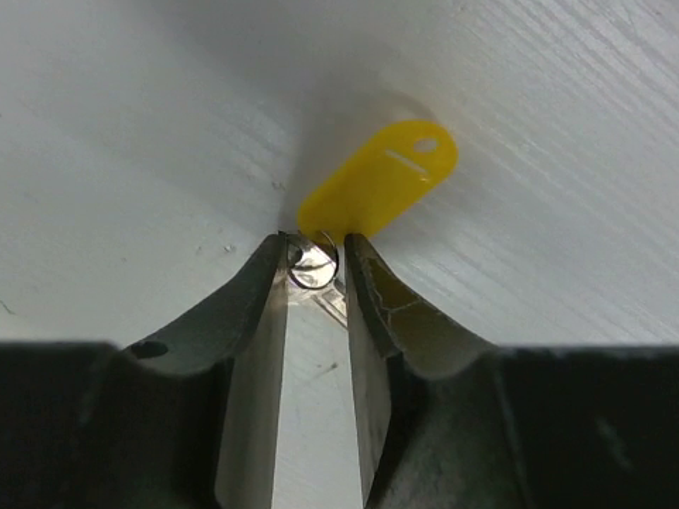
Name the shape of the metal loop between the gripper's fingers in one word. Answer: round
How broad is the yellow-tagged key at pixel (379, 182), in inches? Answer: 0.8 inches or so.
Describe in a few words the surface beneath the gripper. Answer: a whitish, lightly marked flat surface
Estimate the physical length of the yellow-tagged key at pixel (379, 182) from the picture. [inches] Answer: Estimated 1.9 inches.
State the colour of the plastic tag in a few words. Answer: bright yellow
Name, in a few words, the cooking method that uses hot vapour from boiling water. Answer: steaming
